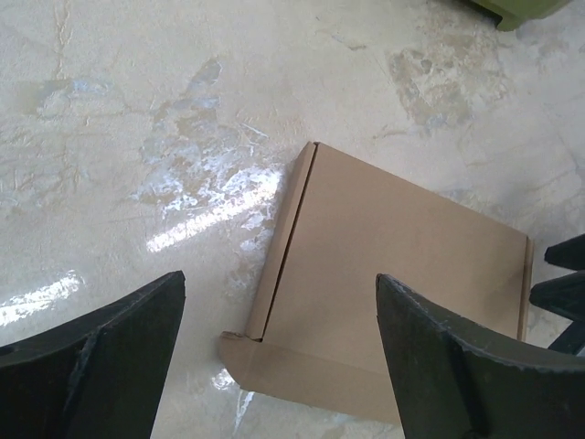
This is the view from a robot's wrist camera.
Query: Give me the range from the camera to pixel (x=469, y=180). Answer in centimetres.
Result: 32 centimetres
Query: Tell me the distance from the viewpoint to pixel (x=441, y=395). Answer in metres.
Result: 0.08 metres
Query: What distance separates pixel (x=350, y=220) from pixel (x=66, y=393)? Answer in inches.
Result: 7 inches
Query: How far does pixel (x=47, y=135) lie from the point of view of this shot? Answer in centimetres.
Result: 21 centimetres
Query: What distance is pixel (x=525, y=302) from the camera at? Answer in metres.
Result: 0.27 metres
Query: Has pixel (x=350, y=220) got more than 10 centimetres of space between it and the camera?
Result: Yes
